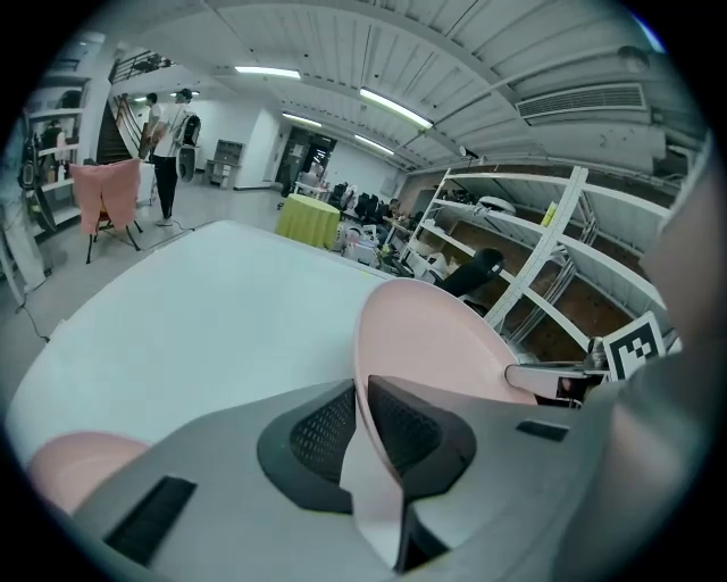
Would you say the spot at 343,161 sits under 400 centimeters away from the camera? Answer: nope
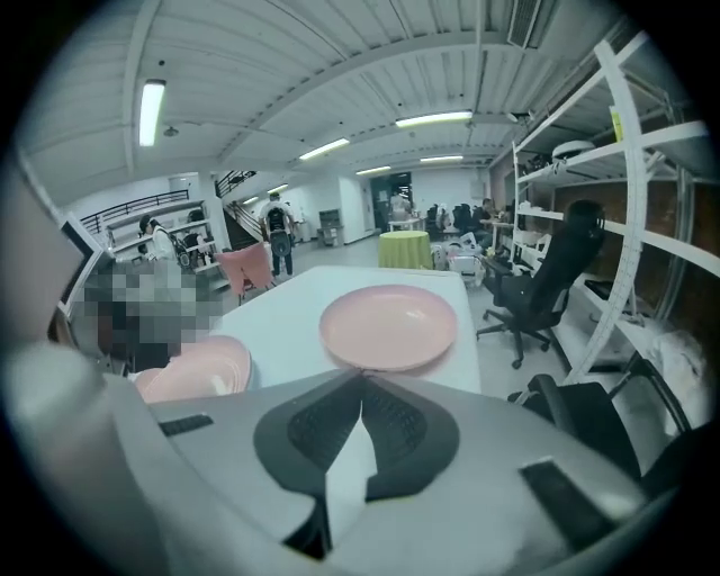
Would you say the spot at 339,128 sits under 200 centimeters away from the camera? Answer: nope
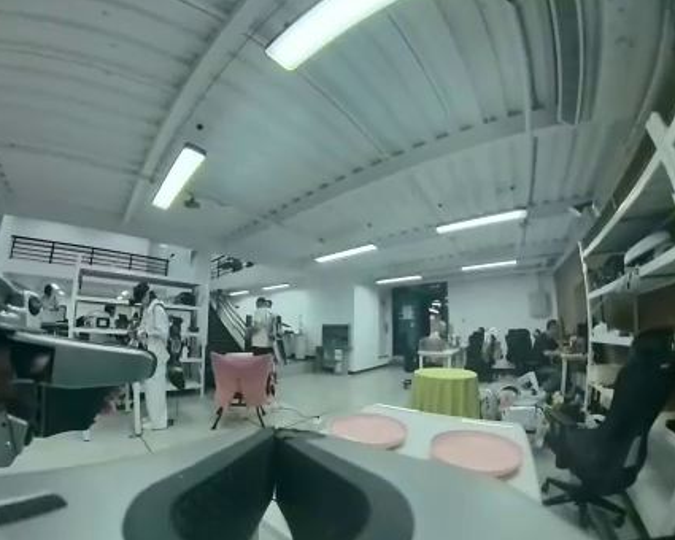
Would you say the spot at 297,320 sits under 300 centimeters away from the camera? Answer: nope
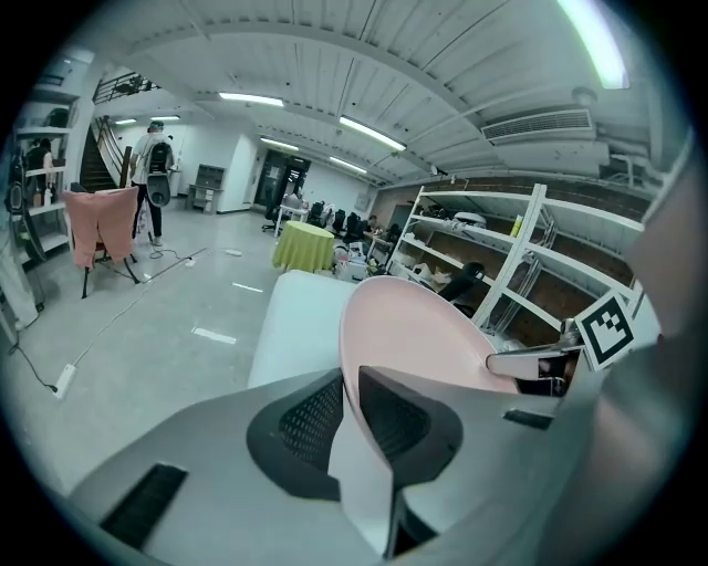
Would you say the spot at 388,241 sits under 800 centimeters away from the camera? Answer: yep
